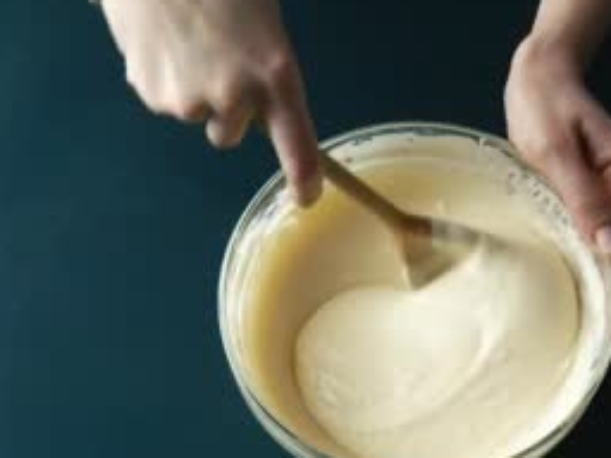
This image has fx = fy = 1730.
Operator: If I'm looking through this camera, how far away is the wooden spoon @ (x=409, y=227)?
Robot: 1.058 metres
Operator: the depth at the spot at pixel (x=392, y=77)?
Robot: 1.160 metres
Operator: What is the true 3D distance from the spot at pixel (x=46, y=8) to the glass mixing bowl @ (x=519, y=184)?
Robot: 0.354 metres
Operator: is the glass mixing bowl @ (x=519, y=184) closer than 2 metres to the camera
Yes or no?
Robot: Yes
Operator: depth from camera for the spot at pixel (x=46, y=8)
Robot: 1.188 metres
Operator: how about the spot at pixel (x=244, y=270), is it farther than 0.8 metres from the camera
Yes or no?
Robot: Yes
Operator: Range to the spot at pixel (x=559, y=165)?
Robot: 1.067 metres
